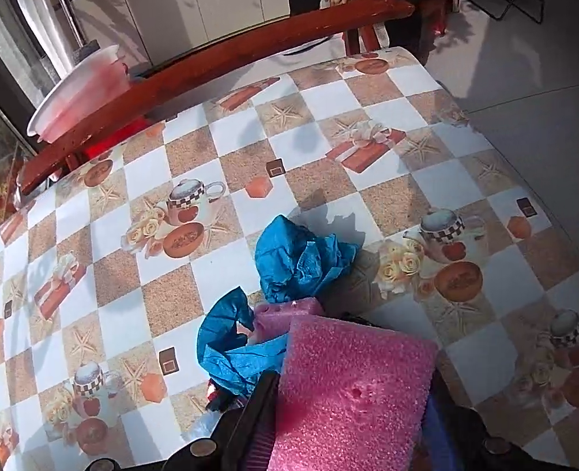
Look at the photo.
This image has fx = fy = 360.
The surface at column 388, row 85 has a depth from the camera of 46.2 cm.
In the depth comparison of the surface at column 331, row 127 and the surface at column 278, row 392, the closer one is the surface at column 278, row 392.
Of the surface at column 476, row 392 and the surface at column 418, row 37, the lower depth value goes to the surface at column 476, row 392.
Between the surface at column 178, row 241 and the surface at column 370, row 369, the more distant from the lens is the surface at column 178, row 241.
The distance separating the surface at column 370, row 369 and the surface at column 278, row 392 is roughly 2.9 cm.
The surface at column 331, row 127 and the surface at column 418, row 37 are 97.7 cm apart.
